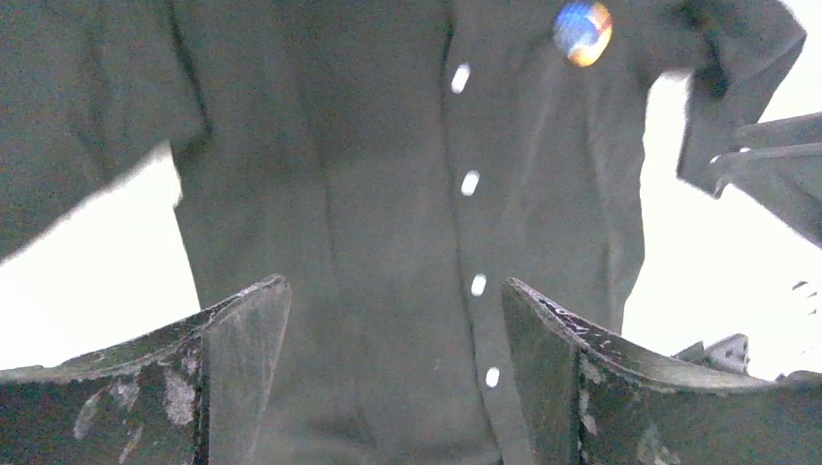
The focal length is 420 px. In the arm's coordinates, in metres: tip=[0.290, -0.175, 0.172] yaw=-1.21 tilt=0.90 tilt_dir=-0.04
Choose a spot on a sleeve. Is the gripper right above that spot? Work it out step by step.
Sleeve: pixel (98, 96)
Spot straight below the gripper: (303, 242)
Offset right in the picture: about -0.112 m
Offset up in the picture: about 0.084 m
Picture right, in the arm's axes = (cos(yaw), sin(yaw)) = (cos(-1.21), sin(-1.21)) = (0.353, -0.936)
Picture up, in the arm's axes = (-sin(yaw), cos(yaw)) = (0.936, 0.353)
Move = offset right * picture right + offset up * picture up = -0.112 * (0.353, -0.936) + 0.084 * (0.936, 0.353) = (0.039, 0.134) m
New position = tip + move = (0.290, -0.175) + (0.039, 0.134) = (0.329, -0.041) m
Distance to move = sqrt(0.039^2 + 0.134^2) = 0.140 m
Lined up (within 0.02 m)? 0.140 >= 0.02, so no
